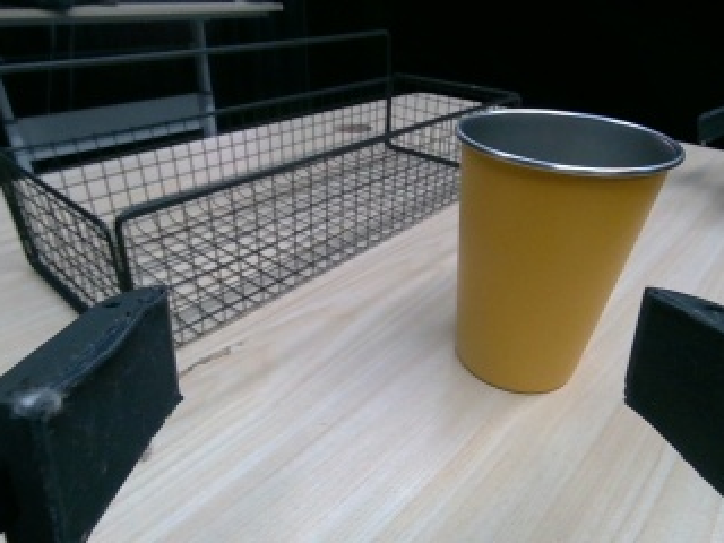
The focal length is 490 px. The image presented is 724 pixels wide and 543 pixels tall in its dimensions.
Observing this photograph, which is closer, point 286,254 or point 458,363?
point 458,363

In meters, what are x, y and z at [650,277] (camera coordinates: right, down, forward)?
(0.188, 0.004, 0.319)

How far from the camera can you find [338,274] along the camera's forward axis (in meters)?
0.318

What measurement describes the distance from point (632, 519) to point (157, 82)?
7.878 ft

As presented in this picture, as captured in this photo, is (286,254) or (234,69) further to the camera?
(234,69)

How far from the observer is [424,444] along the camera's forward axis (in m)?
0.202

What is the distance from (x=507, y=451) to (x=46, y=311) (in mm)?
257

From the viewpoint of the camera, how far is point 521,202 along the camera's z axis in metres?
0.174

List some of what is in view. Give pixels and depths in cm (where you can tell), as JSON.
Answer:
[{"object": "cup", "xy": [553, 243], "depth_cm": 17.7}, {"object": "basket", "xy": [252, 193]}]

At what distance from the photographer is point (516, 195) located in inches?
6.84

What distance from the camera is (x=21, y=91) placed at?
1.839m

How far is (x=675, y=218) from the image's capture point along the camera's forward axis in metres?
0.402

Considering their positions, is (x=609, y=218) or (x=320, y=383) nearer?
(x=609, y=218)

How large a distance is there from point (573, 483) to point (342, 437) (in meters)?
0.091

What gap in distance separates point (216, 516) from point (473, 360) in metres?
0.128

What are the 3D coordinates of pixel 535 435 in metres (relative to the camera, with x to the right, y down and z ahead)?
(0.073, 0.069, 0.207)

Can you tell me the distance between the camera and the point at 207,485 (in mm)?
185

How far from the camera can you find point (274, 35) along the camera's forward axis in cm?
251.6
